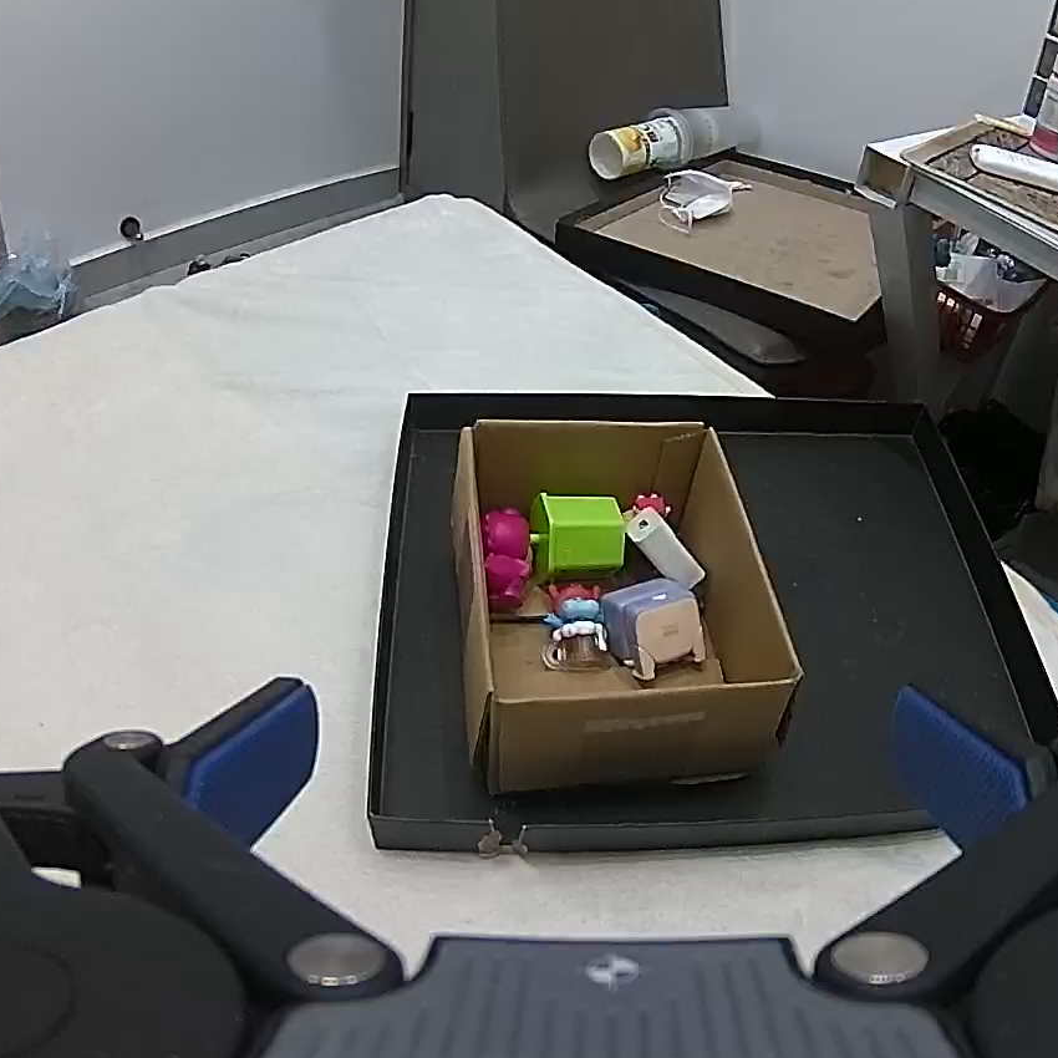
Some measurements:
Input: For a close-range photo scan at the same distance, which of the green cube located at (573, 532) or the black tray located at (878, 555) would take more shots to cover completely?
Output: The black tray.
Input: If a gripper carried one of them right in front of its camera, which would leave more of the scene visible, the black tray located at (878, 555) or the green cube located at (573, 532)?
Output: The green cube.
